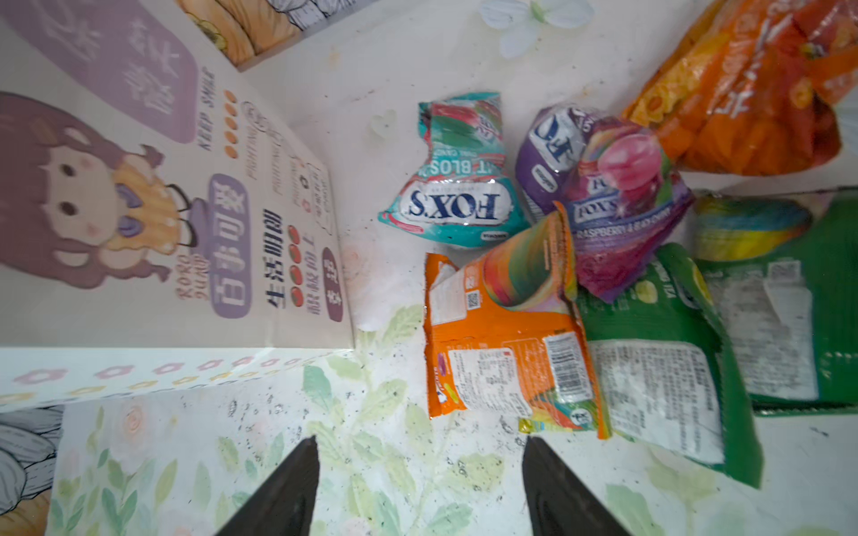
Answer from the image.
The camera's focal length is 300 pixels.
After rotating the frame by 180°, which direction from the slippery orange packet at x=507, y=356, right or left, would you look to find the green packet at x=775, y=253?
left
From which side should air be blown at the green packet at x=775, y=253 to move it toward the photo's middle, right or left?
right
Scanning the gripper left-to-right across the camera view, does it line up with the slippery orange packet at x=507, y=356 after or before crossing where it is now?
after
